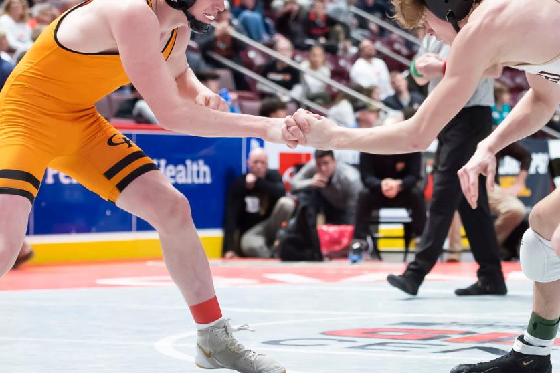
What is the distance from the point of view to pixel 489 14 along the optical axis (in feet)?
10.6

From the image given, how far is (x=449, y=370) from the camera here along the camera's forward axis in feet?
13.6

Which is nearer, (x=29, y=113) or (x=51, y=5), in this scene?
(x=29, y=113)

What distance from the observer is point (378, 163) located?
10407mm

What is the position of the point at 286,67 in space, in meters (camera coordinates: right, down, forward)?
(0.07, -1.46, 13.68)

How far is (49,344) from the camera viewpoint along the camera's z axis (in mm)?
4893

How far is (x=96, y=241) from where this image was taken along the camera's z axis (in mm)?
10532

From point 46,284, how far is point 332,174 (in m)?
3.79

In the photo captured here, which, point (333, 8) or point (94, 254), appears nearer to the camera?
point (94, 254)

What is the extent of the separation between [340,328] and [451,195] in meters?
1.68

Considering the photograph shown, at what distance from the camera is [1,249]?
12.4ft

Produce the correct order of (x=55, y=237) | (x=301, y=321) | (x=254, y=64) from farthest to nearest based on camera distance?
(x=254, y=64), (x=55, y=237), (x=301, y=321)

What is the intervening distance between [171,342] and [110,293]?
254cm

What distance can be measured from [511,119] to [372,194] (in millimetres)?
6551

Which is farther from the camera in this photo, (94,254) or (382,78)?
(382,78)

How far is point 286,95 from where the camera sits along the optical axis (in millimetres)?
13177

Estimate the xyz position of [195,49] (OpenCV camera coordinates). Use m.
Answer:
(-1.01, -1.64, 13.32)

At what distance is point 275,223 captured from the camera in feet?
36.3

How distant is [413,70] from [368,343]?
1.88m

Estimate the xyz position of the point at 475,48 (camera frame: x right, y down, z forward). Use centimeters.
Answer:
(57, -40, 323)

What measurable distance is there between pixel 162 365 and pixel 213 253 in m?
7.06

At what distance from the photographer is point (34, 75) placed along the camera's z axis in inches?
155

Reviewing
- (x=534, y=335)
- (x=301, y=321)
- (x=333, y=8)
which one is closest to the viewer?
(x=534, y=335)
